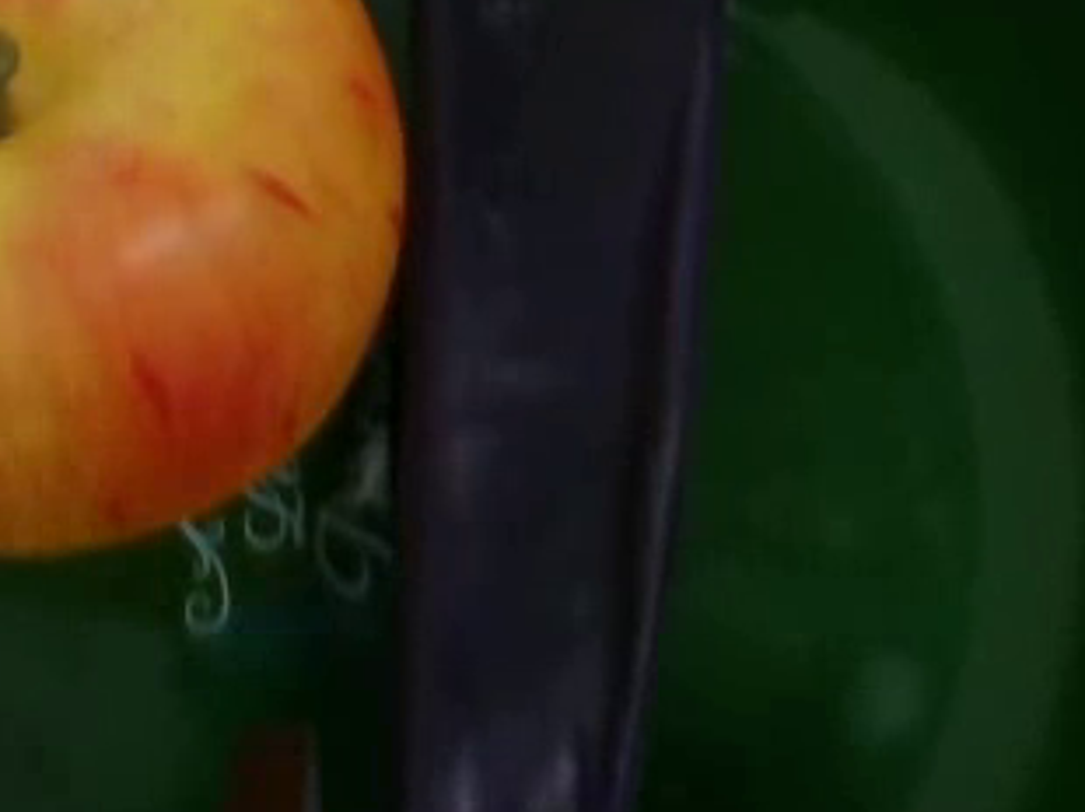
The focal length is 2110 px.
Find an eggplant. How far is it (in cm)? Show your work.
Position in the image: (558, 383)
Opposite edges: (400, 391), (690, 411)
Apparent size = √((690 − 400)² + (411 − 391)²) = 291 px
Real size ≈ 3.3 cm
Depth = focal length × real size / apparent size = 2110 × 3.3 / 291 = 23.9 cm
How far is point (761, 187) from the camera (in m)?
0.275
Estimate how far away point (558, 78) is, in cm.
24.5
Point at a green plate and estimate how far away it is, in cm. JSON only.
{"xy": [1027, 383], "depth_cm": 26.7}
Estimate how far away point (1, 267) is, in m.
0.203
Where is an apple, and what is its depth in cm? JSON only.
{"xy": [8, 155], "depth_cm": 20.6}
